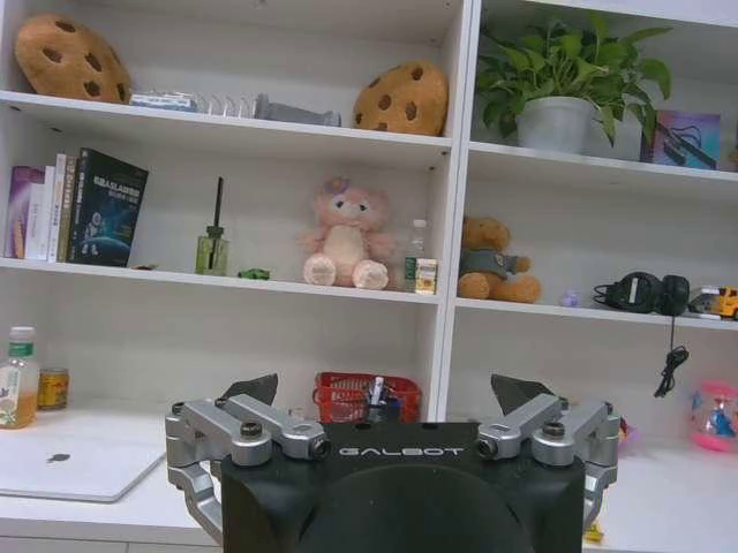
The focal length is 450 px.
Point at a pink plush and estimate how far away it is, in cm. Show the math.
Location: (349, 250)
Edge pixels: (317, 230), (390, 236)
Apparent size = √((390 - 317)² + (236 - 230)²) = 73 px
Real size ≈ 17.8 cm
Depth = focal length · real size / apparent size = 450 · 17.8 / 73 = 109.7 cm
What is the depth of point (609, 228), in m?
1.25
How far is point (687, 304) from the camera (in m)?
1.05
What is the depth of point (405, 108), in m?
1.05
